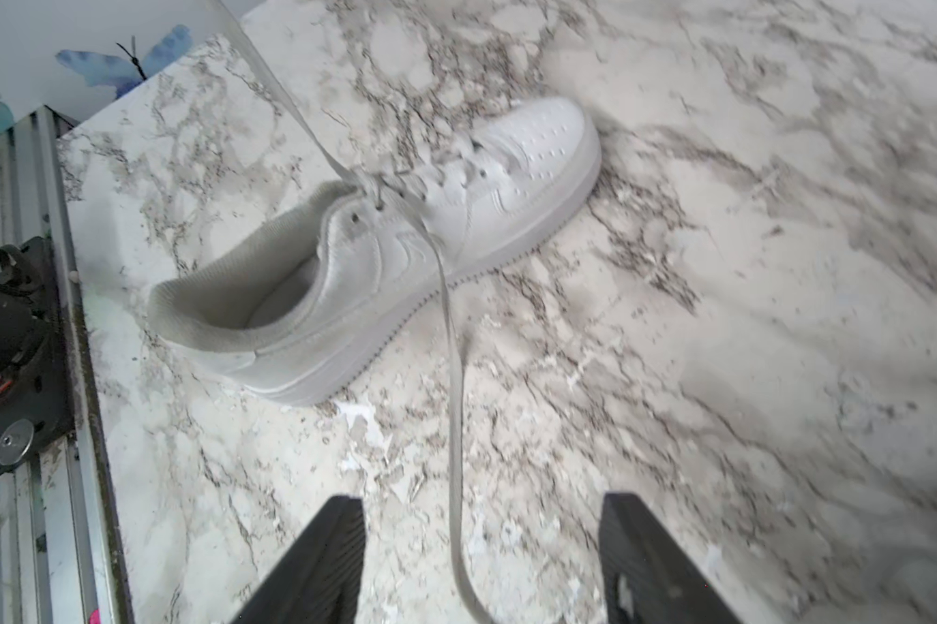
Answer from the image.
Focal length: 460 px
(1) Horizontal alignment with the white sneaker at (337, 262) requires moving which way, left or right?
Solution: left
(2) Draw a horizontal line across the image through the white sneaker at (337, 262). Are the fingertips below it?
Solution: yes
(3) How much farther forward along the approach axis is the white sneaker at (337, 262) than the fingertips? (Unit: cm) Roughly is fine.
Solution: 15 centimeters
